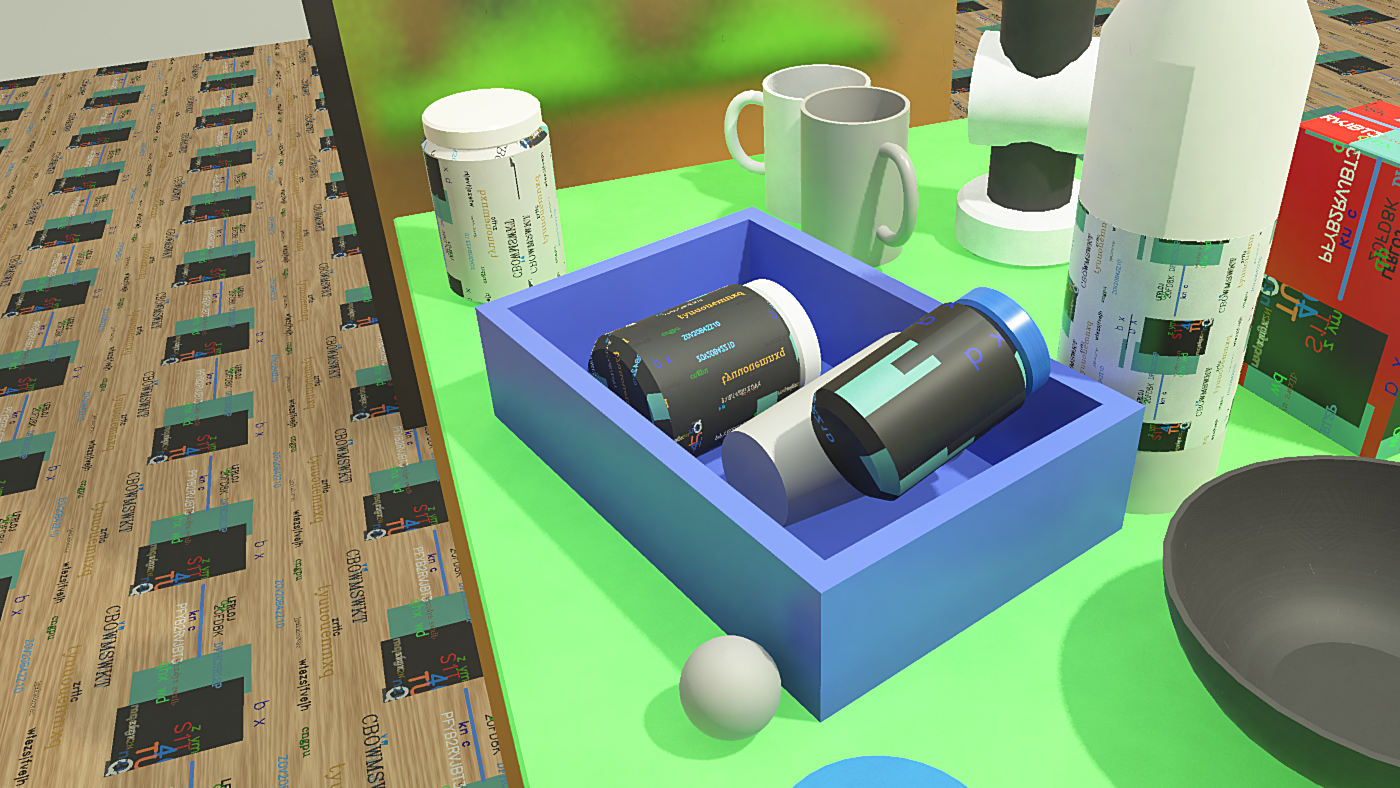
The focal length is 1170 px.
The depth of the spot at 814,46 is 1118 mm.
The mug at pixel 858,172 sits 795 mm from the camera.
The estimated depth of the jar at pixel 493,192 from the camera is 766 mm.
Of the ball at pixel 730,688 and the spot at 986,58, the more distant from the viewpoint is the spot at 986,58.
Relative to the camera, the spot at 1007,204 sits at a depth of 823 mm.
